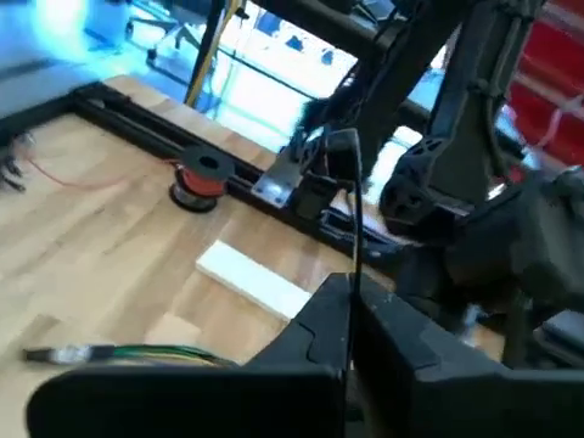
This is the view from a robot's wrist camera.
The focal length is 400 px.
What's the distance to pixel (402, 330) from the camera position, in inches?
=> Roughly 2.7 in from the viewpoint.
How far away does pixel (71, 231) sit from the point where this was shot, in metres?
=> The depth is 0.422 m.
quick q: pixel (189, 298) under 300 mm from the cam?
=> no
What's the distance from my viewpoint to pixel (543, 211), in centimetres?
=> Depth: 21.2 cm.
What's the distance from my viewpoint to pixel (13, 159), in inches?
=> Its depth is about 16.9 in.
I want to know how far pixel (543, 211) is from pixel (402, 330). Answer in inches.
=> They're about 7.4 in apart.
